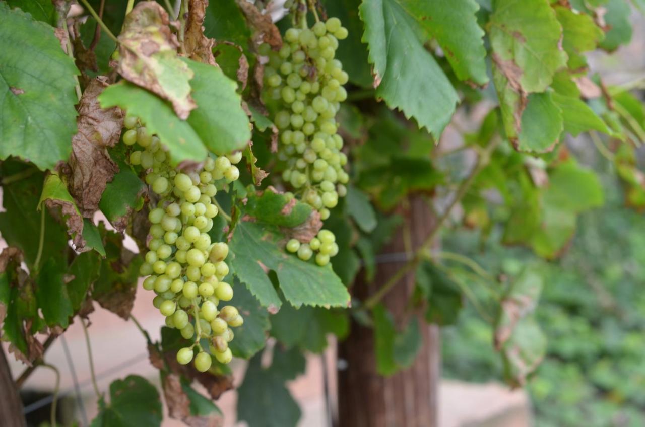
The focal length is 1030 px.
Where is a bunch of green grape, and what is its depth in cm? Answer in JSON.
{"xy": [187, 248], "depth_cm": 78.3}
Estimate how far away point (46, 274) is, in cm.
91.7
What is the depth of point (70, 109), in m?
0.749
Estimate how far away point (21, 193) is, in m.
0.976
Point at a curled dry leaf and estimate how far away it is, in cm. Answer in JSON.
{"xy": [92, 148], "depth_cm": 77.0}
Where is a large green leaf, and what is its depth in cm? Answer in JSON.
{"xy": [286, 268], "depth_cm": 89.5}
